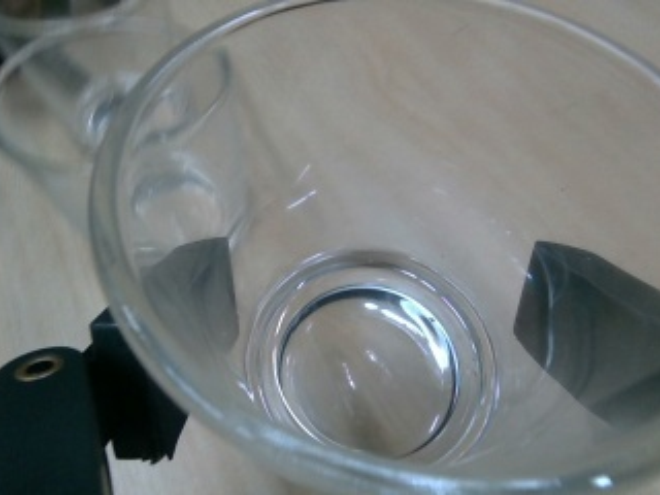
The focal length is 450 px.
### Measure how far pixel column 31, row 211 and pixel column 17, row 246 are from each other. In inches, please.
0.8 inches.

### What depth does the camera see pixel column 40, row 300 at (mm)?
196 millimeters.

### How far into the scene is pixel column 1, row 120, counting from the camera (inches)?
9.8 inches.

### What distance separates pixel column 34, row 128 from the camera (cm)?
24.2 centimeters.

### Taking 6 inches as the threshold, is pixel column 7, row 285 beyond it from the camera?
Yes.

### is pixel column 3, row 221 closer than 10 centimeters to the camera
No.

